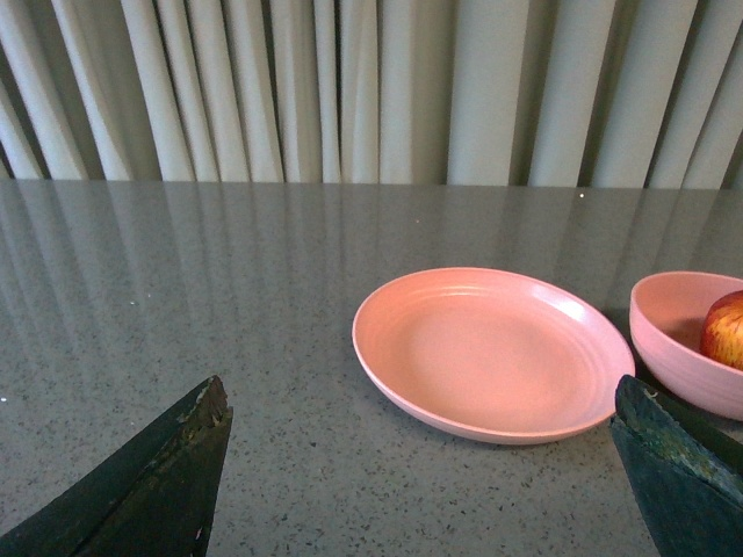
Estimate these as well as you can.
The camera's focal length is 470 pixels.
Would the hand remain short of the bowl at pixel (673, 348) following a 30 cm forward move along its axis? Answer yes or no.
Answer: No
From the jaws, how far left or right is the bowl?
Answer: Right 17.2 cm
How far do I shift left or right to line up with the plate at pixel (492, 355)?
Answer: Right 8.3 cm
The plate: how far in front of the fingers, along the direction the hand points?
Answer: 19.8 cm
